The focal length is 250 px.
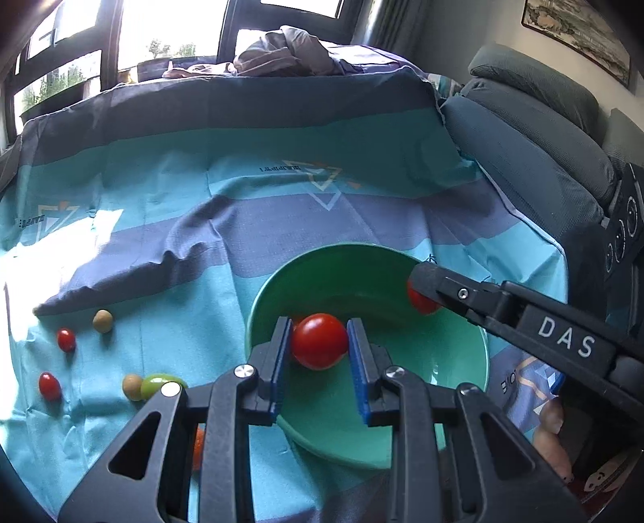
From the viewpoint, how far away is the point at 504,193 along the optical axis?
1.643 feet

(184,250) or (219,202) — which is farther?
(219,202)

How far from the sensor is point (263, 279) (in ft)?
0.946

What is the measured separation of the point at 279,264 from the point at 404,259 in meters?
0.153

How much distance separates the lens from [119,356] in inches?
7.03

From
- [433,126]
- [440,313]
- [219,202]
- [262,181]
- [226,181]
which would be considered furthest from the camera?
[433,126]

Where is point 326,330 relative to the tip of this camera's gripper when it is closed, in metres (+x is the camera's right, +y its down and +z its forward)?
(0.002, -0.004, -0.021)

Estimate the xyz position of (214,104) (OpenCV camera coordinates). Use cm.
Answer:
(-24.2, -35.6, 43.0)

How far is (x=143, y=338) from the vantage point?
20.2cm

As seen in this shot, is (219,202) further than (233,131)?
No

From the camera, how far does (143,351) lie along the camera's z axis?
193 millimetres

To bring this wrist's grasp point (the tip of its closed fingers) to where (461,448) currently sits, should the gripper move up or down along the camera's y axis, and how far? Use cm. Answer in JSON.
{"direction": "down", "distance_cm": 1.6}

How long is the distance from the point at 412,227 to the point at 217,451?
46.1 cm

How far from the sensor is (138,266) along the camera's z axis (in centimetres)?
22.3

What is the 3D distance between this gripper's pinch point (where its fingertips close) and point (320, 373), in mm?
114

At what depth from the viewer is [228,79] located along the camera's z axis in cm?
42.4

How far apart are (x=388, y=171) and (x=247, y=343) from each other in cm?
54.2

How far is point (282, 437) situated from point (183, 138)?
545 millimetres

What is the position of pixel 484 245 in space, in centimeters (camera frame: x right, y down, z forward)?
(36.1, -4.0, 46.5)

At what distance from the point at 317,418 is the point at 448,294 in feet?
0.529

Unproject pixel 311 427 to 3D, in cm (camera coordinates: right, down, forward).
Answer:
(-1.0, 14.1, 17.9)

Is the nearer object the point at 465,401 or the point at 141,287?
the point at 465,401

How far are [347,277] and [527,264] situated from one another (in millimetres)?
434

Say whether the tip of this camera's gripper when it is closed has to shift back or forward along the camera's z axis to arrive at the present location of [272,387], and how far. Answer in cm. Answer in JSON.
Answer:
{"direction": "back", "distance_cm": 5.9}

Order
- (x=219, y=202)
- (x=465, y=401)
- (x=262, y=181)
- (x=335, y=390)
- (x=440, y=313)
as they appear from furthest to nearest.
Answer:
(x=262, y=181), (x=219, y=202), (x=440, y=313), (x=335, y=390), (x=465, y=401)

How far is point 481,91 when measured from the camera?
611mm

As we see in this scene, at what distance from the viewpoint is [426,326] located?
24.8 cm
